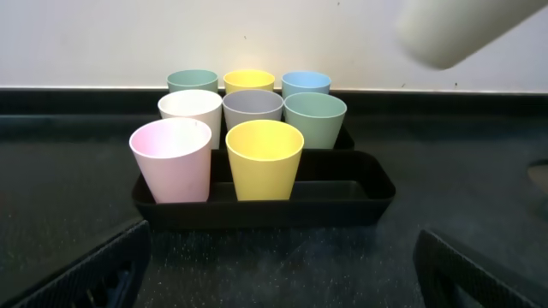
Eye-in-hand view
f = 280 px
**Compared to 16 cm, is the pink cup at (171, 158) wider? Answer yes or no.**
No

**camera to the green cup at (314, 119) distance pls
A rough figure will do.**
Approximately 33 cm

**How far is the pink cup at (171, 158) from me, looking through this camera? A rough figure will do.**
Approximately 24 cm

